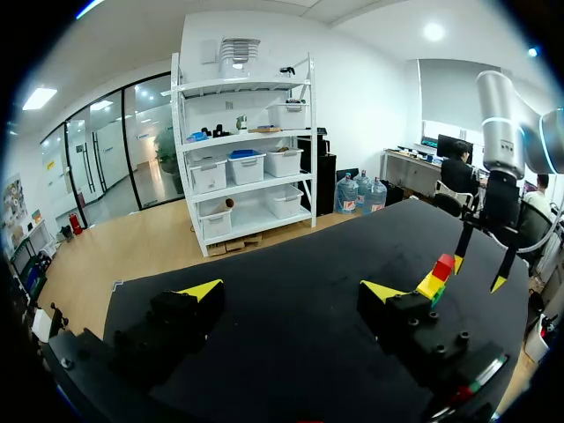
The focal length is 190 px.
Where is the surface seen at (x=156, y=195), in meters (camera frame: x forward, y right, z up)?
(2.424, -2.169, 0.327)

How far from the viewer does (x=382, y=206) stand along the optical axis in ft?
6.39

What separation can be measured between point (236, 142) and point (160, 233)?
138.4 centimetres

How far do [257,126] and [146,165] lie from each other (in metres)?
1.95

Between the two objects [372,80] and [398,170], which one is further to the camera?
[398,170]

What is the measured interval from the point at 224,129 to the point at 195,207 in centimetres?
80.6

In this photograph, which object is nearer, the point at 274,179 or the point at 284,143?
the point at 274,179

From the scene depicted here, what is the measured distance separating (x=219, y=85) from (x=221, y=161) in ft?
2.10

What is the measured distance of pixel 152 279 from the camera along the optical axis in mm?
335

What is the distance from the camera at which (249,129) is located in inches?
53.11

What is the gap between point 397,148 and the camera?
244.7 cm

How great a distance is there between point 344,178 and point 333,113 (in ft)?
2.69

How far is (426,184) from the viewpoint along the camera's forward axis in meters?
2.39

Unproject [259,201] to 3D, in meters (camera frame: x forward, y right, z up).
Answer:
(1.966, -0.331, 0.150)

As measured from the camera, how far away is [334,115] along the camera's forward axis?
6.477 feet

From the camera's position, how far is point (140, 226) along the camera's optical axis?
1.91 m

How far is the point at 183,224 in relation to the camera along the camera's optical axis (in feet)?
6.59

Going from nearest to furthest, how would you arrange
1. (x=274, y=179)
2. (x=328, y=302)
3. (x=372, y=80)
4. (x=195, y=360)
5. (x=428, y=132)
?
(x=195, y=360) < (x=328, y=302) < (x=274, y=179) < (x=372, y=80) < (x=428, y=132)

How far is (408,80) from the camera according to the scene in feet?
6.83

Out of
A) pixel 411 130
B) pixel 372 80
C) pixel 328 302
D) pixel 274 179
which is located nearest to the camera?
pixel 328 302

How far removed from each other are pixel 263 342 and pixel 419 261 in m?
0.40

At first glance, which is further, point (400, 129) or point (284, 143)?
point (400, 129)

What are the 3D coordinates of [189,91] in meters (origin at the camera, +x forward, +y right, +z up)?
(1.062, -0.804, 0.985)
